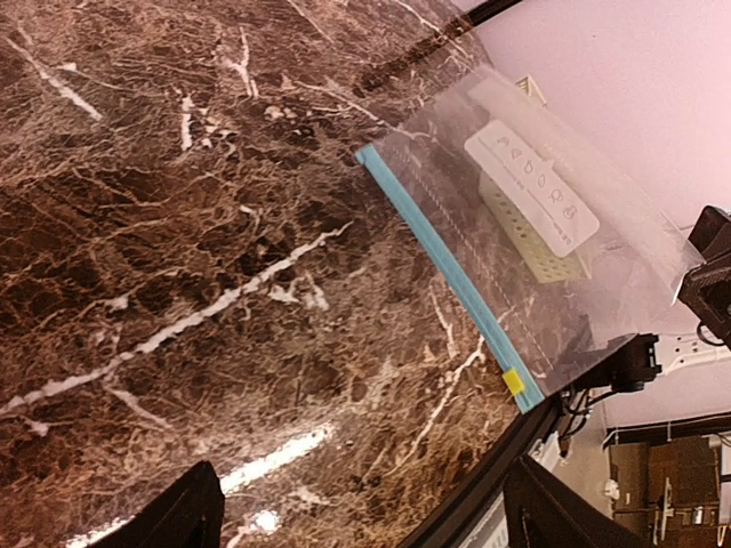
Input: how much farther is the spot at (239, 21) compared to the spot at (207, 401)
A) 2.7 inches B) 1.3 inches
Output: A
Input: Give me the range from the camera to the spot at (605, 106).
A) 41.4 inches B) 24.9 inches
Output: B
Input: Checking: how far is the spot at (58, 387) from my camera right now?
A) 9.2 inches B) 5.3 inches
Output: B
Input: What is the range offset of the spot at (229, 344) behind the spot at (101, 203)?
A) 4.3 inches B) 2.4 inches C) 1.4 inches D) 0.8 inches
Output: C
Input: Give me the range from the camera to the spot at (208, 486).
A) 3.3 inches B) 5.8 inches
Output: A
